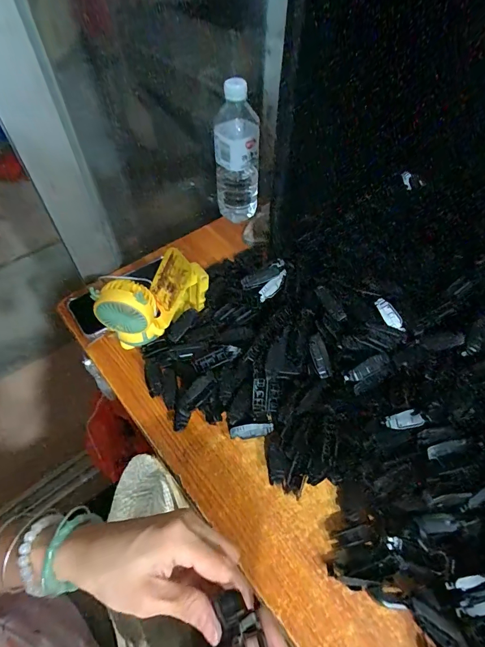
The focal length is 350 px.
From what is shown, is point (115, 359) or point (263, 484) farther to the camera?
point (115, 359)

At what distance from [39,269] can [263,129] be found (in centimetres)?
120.8

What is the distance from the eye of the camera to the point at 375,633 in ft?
0.999

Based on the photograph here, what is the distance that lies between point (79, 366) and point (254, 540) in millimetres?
1050

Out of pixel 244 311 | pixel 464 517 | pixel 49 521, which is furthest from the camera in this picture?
pixel 244 311

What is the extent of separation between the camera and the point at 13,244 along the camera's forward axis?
151.4 cm

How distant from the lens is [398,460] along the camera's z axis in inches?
13.52

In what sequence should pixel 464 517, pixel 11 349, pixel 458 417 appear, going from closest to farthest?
pixel 464 517
pixel 458 417
pixel 11 349

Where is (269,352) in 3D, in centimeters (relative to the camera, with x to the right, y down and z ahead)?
(3.1, 3.3, 40.7)

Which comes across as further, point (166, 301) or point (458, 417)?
point (166, 301)

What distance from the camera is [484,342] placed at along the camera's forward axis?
15.36 inches

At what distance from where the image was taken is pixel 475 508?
315 millimetres

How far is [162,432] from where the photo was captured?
40.8cm

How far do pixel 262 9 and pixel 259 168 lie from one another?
219mm

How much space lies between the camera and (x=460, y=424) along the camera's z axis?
0.346 meters

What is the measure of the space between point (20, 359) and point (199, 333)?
105.7 cm

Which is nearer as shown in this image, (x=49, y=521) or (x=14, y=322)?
(x=49, y=521)

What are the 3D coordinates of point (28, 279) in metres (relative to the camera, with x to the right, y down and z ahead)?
(-0.836, -0.173, 1.383)

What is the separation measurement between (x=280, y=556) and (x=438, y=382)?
0.769ft

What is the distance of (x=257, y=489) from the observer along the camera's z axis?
371 millimetres

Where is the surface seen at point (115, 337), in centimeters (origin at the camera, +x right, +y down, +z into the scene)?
(-17.4, 2.0, 48.3)

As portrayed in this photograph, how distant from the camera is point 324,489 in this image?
0.372 metres

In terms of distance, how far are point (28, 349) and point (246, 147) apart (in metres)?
1.080
